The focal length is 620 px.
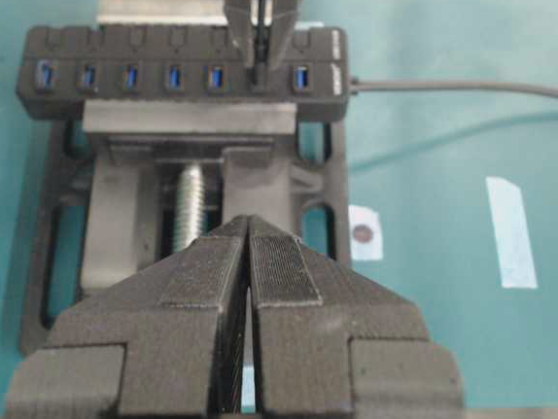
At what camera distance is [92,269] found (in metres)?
0.286

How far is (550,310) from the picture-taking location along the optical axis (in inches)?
12.59

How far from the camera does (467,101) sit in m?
0.370

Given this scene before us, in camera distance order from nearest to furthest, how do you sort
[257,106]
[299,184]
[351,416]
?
[351,416] < [257,106] < [299,184]

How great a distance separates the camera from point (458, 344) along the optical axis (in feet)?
1.019

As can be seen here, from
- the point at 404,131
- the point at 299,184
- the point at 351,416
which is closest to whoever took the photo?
the point at 351,416

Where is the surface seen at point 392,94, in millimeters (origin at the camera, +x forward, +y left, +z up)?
(370, -68, 68)

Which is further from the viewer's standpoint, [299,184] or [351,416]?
[299,184]

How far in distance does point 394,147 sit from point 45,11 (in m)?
0.232

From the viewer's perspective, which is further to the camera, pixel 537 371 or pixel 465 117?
pixel 465 117

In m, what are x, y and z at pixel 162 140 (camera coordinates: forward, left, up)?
(0.293, 0.055, 0.033)

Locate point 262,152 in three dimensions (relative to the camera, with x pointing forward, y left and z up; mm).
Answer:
(299, 8, 28)

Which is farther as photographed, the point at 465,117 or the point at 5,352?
the point at 465,117

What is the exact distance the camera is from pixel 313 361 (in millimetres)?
80

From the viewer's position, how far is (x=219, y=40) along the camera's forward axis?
30.6 centimetres

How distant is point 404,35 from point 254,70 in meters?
0.136

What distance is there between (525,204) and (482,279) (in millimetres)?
53

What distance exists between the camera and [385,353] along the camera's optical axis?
8.1 cm

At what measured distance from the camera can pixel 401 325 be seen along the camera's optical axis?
0.086 metres

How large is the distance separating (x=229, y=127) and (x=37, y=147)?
126mm

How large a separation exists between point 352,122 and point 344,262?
0.089 metres

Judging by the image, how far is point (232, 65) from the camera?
0.985 feet
